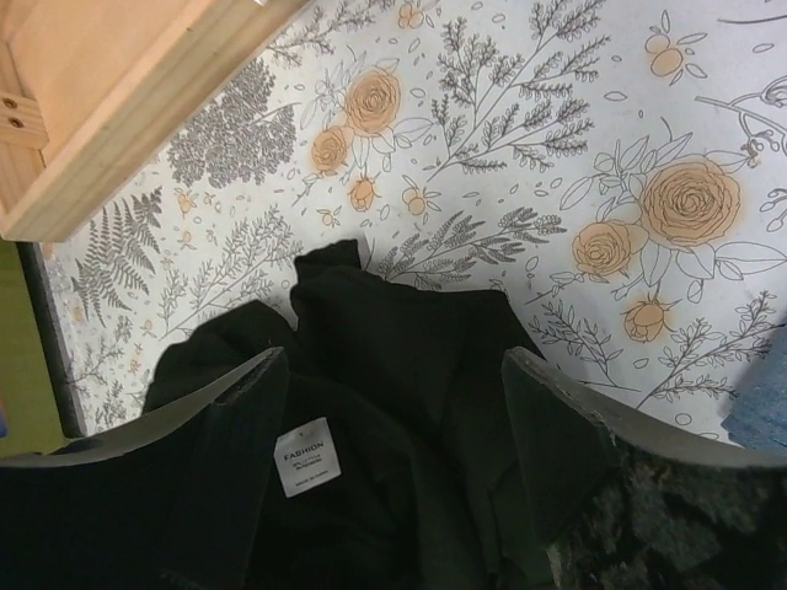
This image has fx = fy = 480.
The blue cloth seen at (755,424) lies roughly 14.5 cm from the fingertips.
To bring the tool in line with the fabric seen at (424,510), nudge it right.
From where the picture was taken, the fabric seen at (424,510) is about 22.8 cm away.
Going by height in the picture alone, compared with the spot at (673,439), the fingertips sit higher.
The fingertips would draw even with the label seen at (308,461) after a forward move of 1.6 cm.
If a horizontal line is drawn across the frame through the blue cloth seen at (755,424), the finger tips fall above it.
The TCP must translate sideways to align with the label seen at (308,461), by 4.7 cm left.
